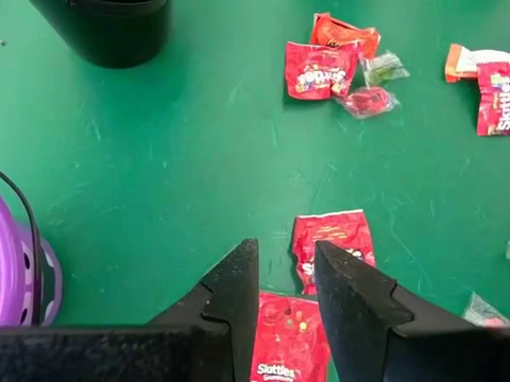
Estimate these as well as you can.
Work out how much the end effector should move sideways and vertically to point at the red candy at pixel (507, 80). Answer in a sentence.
Pointing the fingers straight at the red candy at pixel (507, 80) calls for a shift of 26.0 cm right and 4.6 cm up.

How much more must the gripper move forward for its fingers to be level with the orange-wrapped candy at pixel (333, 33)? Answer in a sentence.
Along the gripper's pointing direction, the orange-wrapped candy at pixel (333, 33) lies ahead of the fingertips by 30.1 cm.

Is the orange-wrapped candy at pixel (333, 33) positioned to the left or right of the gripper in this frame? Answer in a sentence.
The orange-wrapped candy at pixel (333, 33) is positioned to the gripper's right.

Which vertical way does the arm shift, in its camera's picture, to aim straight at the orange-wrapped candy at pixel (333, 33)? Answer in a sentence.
For pointing at the orange-wrapped candy at pixel (333, 33), the required shift in the wrist image is up.

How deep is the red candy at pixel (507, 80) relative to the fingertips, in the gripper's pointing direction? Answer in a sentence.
In the gripper's forward direction, the gap from the tips to the red candy at pixel (507, 80) measures 29.4 cm.

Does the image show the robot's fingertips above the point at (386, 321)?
Yes.

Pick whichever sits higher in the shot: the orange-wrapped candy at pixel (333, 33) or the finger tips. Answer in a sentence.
In the shot, the orange-wrapped candy at pixel (333, 33) appears higher than the finger tips.

